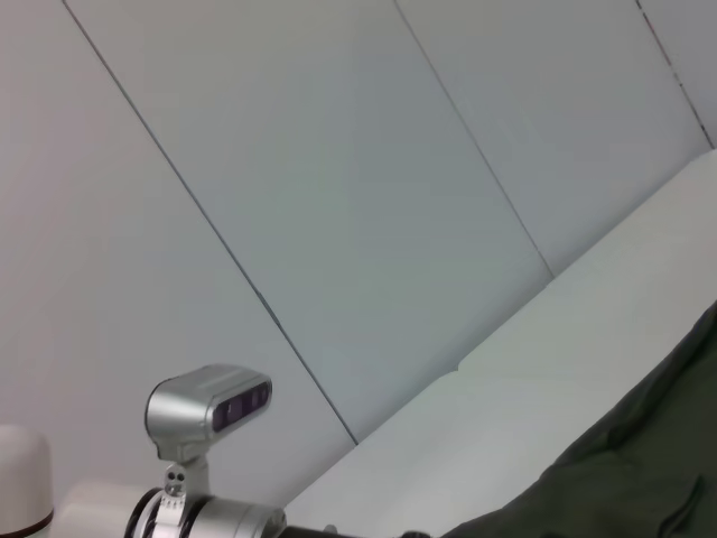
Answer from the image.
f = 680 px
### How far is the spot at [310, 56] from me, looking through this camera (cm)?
Depth: 87.0 cm.

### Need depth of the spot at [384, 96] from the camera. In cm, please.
It's 91.4 cm away.

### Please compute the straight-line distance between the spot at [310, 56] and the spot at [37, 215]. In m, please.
0.379 m or so.

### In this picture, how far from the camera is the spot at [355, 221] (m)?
Maybe 0.896 m.

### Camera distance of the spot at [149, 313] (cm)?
That's 78.7 cm.

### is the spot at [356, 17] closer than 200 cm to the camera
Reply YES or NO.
YES

